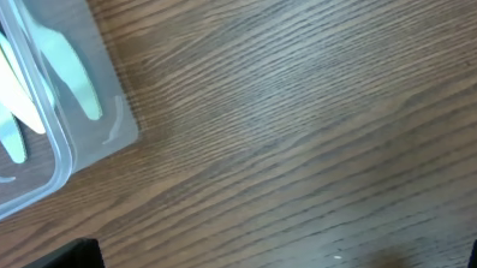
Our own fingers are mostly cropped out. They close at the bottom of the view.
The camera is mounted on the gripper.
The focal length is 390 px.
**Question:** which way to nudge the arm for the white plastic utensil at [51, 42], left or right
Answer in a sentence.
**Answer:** I'm going with left.

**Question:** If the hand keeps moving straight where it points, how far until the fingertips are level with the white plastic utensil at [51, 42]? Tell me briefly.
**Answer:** Approximately 22.8 centimeters.

